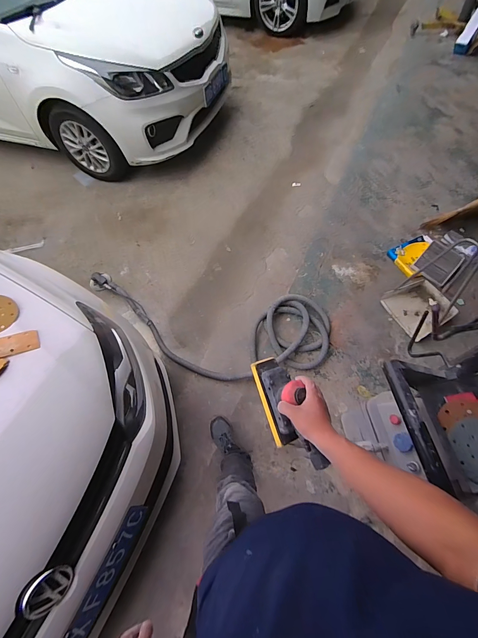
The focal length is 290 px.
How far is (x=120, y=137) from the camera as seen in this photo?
7.534 feet

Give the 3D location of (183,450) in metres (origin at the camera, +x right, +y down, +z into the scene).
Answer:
(-0.279, 0.664, 1.460)

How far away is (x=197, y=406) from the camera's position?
5.122ft

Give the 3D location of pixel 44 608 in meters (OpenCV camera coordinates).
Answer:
(-0.526, 0.779, 0.779)

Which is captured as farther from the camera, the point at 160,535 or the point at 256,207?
the point at 256,207

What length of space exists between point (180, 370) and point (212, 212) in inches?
58.37

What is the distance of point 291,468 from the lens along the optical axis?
4.411ft

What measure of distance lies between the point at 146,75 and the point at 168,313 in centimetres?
177.6

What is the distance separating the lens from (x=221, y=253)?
7.180 feet

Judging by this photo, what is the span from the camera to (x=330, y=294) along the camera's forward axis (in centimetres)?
179.8

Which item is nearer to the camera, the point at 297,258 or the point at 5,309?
the point at 5,309

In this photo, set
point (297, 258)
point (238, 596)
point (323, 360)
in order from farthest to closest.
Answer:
point (297, 258) → point (323, 360) → point (238, 596)

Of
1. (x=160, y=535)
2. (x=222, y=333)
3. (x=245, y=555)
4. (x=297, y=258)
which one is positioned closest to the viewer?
(x=245, y=555)

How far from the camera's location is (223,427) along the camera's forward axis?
1317 millimetres

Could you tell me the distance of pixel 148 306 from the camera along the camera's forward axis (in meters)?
2.039

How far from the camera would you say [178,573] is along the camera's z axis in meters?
1.197

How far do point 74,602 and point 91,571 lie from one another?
0.074 metres

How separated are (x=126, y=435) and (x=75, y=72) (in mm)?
2475

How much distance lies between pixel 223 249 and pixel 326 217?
0.795 meters

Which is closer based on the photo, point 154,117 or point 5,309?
point 5,309

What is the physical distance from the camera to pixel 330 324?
1.684m

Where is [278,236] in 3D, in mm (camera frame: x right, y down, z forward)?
(296, -609, 2142)

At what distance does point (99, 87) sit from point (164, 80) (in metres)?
0.483
